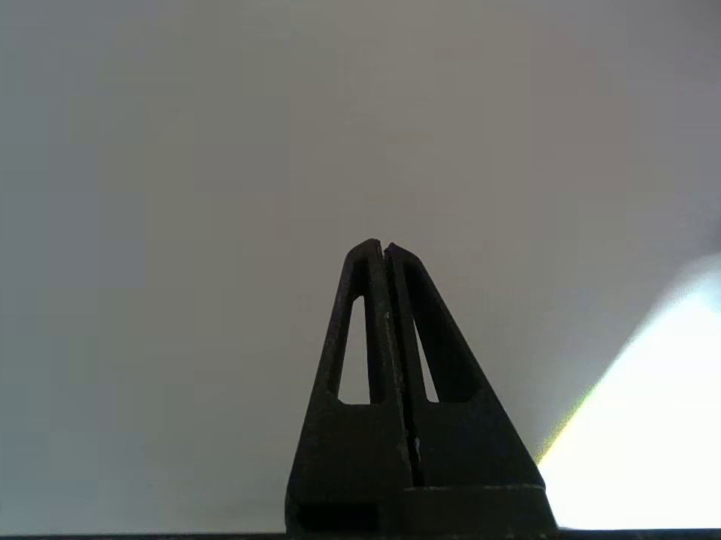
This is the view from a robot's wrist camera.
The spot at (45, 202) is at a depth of 322mm.
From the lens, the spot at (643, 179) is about 354mm away.
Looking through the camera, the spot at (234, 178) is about 324mm away.
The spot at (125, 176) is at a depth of 313mm.
